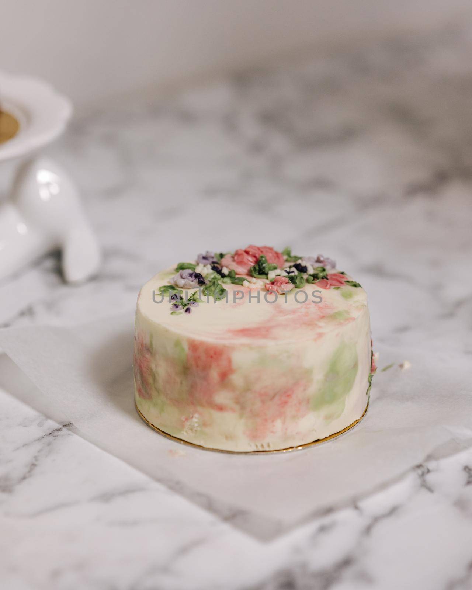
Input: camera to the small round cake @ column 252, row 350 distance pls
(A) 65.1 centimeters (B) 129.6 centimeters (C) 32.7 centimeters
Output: (A)
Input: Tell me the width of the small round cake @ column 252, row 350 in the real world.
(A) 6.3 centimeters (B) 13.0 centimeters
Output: (B)
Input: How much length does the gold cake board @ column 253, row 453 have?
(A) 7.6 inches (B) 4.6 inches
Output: (B)
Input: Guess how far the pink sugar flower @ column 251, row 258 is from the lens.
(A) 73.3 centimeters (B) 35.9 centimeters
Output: (A)
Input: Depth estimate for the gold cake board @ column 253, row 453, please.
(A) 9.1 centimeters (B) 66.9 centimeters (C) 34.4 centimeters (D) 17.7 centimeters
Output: (B)
